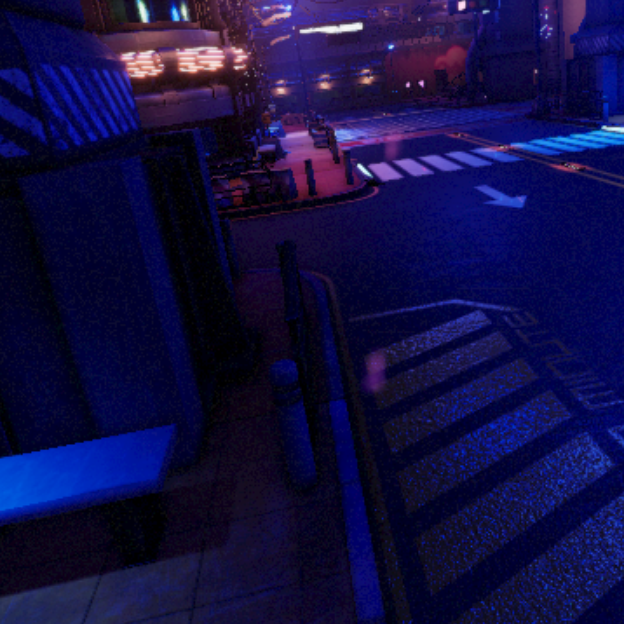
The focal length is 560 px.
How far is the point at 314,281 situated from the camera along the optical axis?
9274 millimetres

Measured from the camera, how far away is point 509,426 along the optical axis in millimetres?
5236

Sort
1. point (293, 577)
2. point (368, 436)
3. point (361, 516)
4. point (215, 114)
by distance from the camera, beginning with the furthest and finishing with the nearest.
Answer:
point (215, 114), point (368, 436), point (361, 516), point (293, 577)

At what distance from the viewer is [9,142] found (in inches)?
187

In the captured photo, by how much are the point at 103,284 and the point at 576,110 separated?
25808 mm

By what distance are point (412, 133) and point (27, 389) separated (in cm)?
2758

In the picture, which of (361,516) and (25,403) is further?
(25,403)

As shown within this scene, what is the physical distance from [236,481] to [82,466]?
124cm

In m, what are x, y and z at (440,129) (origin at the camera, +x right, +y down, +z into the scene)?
(7.15, -10.12, 29.13)

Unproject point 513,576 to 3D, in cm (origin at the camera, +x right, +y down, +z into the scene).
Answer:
(138, 175, 384)

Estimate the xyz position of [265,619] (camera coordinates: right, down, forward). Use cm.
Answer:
(-24, 186, 378)

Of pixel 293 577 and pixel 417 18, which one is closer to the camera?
pixel 293 577

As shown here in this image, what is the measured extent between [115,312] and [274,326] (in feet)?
10.7

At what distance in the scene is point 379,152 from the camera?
24.0 m

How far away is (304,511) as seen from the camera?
179 inches

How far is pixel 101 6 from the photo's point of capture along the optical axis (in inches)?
699

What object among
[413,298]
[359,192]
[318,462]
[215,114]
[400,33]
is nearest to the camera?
[318,462]

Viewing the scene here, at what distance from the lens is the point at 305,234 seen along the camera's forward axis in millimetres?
12897

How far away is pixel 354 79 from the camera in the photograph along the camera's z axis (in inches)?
2432

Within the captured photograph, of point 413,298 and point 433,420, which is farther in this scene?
point 413,298

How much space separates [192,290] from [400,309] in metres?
3.11

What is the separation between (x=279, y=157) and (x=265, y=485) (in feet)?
72.0

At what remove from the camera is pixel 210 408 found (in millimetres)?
6172
